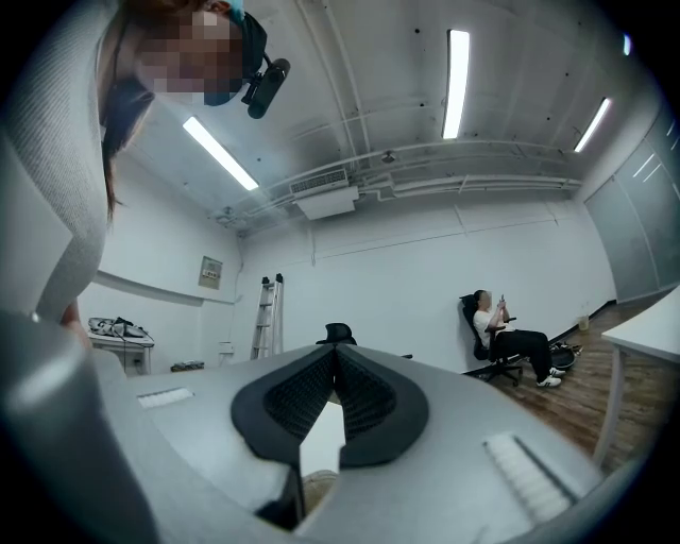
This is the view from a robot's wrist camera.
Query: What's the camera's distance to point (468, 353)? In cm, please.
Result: 150.6
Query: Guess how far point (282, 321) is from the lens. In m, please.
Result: 2.321
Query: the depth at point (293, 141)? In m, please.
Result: 1.782
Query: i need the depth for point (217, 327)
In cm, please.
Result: 220.3
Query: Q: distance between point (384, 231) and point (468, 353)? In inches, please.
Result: 79.3
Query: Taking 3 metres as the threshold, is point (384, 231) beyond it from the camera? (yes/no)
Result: No
